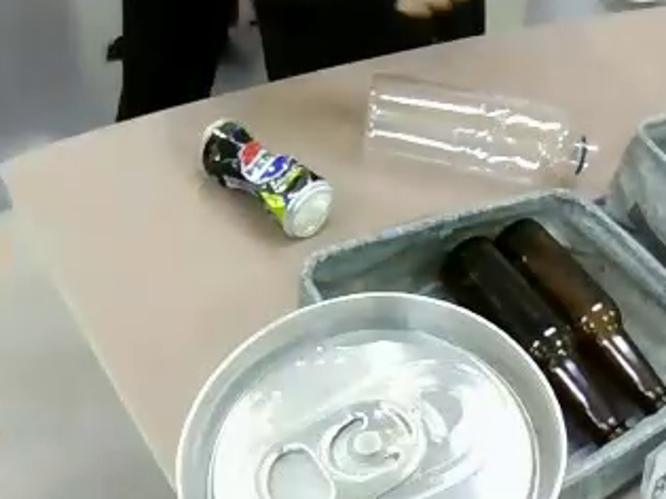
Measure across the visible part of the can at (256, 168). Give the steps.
Real span ≈ 13.7 cm
Endpoints: (205, 130), (325, 221)
Apparent span = sqrt((325 - 205)^2 + (221 - 130)^2) = 151 px
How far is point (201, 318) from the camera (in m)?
0.592
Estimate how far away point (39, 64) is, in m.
2.447
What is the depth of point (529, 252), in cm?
58.1
